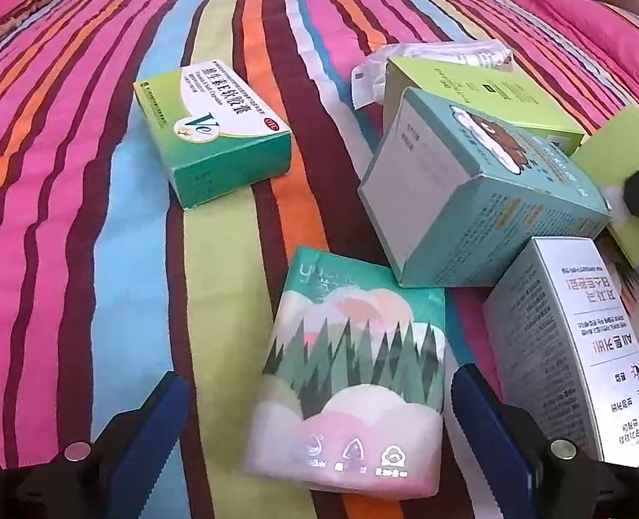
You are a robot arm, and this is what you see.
What's the camera's distance to the silver box at 576,347? No need to be exact.
8 centimetres
What's the camera's distance to the teal bear box at 472,189? No need to be exact.
9 centimetres
What's the camera's distance to the striped bedspread at 16,189? No need to be exact.
15 centimetres
What's the camera's distance to the crumpled white wrapper at 375,73? No need to be exact.
19 centimetres
